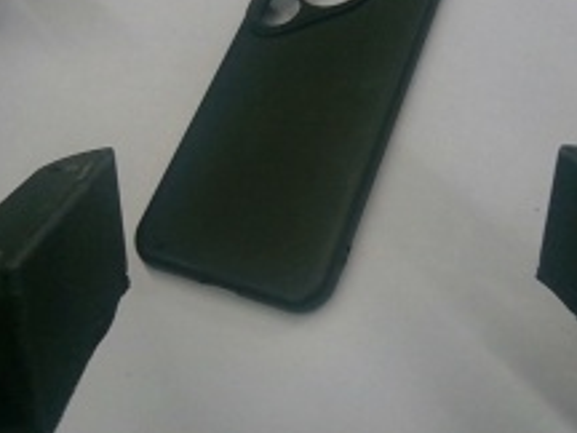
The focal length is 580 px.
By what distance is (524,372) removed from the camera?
0.158m

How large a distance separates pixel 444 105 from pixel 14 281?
0.165 m

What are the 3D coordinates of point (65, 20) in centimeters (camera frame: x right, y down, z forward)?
(-11.6, -10.2, 29.8)

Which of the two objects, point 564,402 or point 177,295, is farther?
point 177,295

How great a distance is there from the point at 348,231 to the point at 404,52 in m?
0.070

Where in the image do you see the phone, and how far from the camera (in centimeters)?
(295, 108), 21.1 centimeters

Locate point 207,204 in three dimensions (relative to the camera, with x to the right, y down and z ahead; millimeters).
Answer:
(-29, -4, 205)

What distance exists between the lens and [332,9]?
0.731ft

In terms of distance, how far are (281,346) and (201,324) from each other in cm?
3.0

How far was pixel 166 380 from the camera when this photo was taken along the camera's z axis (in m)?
0.192

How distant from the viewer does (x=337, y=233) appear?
0.607 feet

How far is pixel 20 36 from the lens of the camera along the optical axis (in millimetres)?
304

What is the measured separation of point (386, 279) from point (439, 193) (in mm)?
33

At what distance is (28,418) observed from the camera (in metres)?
0.076

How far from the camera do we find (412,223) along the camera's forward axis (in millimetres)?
187

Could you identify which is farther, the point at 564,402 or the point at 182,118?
the point at 182,118

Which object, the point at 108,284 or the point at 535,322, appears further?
the point at 535,322

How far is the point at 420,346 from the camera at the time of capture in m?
0.170
